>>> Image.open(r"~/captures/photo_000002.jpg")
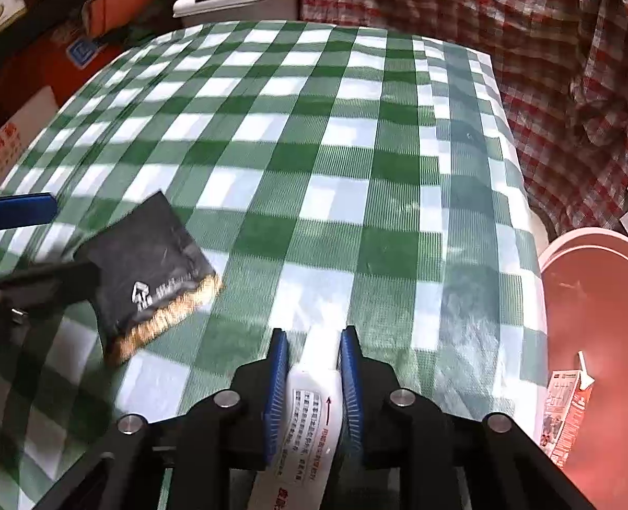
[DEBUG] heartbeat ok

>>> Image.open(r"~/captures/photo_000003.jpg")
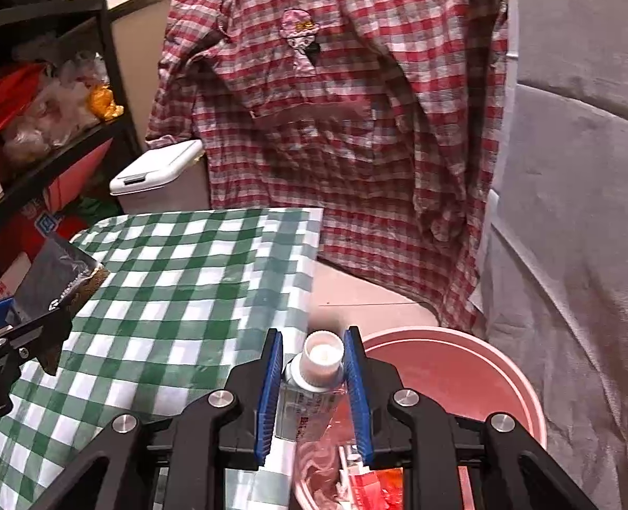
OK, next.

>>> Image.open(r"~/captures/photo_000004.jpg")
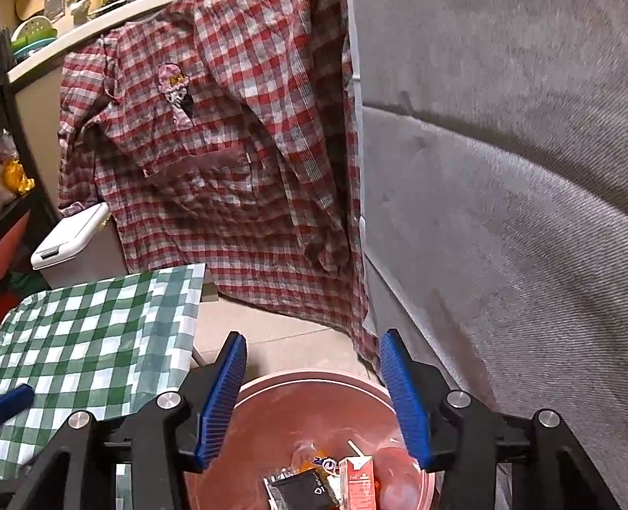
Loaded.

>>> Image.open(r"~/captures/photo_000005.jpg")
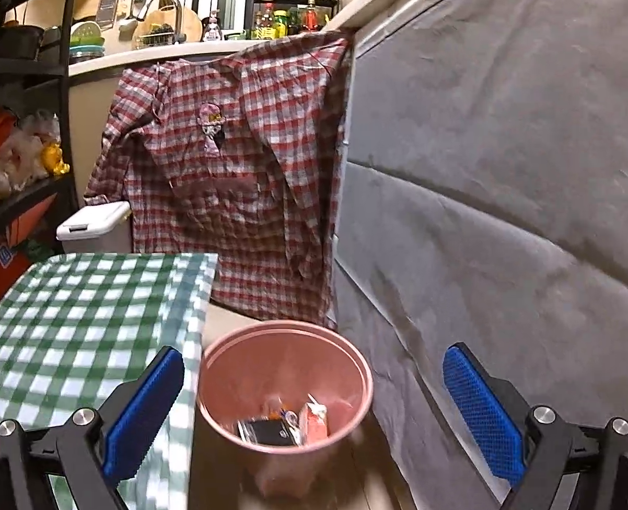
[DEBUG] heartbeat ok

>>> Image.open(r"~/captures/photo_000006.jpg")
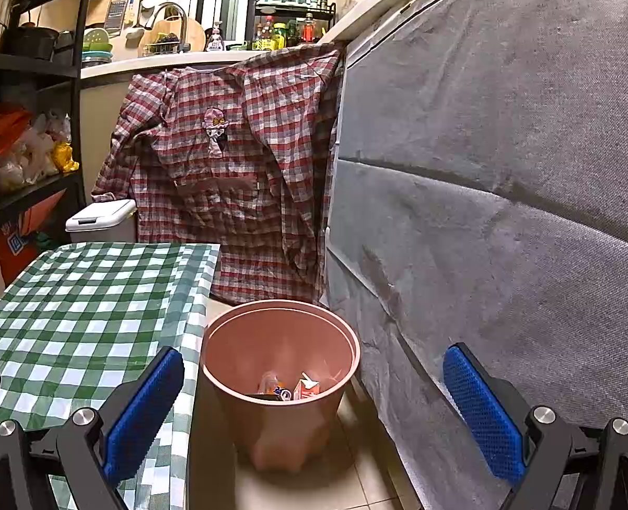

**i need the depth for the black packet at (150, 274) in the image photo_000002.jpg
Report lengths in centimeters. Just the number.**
14.7

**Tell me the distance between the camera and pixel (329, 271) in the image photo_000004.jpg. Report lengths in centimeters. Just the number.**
58.8

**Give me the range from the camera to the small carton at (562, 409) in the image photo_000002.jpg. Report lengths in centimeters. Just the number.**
23.9

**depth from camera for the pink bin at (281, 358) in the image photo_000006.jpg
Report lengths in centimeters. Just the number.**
61.6

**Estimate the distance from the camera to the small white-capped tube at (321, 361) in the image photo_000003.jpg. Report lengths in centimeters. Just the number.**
10.8

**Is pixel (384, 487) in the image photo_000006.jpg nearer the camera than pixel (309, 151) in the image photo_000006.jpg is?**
yep

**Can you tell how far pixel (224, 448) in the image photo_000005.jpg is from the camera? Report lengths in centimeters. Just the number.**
54.3

